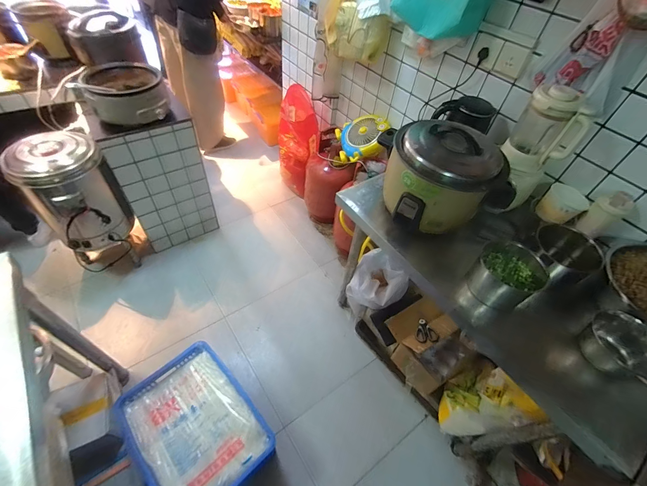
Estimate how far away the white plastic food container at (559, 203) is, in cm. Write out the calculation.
Opposite edges: (574, 187), (546, 222)
True span ≈ 14.4 cm
Span in the image = √((574 - 546)² + (222 - 187)²) = 45 px
Focal length ≈ 310 px
Distance from the camera = focal length · true span / span in the image = 310 · 14.4 / 45 = 99.2 cm
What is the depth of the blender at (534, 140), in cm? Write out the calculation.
Opposite edges: (574, 89), (495, 211)
True span ≈ 45.2 cm
Span in the image = √((574 - 495)² + (211 - 89)²) = 145 px
Distance from the camera = focal length · true span / span in the image = 310 · 45.2 / 145 = 96.6 cm
